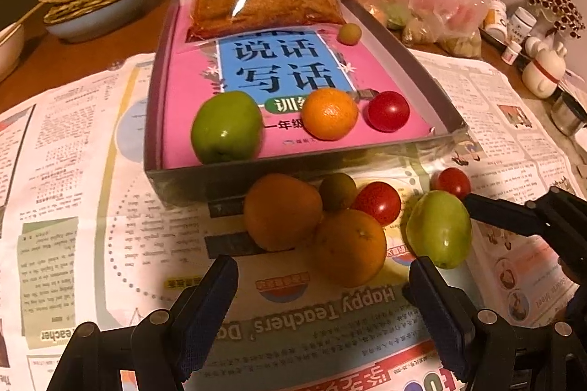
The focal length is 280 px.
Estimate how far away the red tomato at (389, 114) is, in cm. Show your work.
Real span ≈ 3.1 cm
Endpoints: (373, 98), (402, 127)
Span in the image = √((402 − 373)² + (127 − 98)²) = 41 px
Depth = focal length × real span / span in the image = 280 × 3.1 / 41 = 21.2 cm
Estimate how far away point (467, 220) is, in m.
0.161
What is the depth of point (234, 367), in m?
0.118
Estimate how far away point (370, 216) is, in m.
0.151
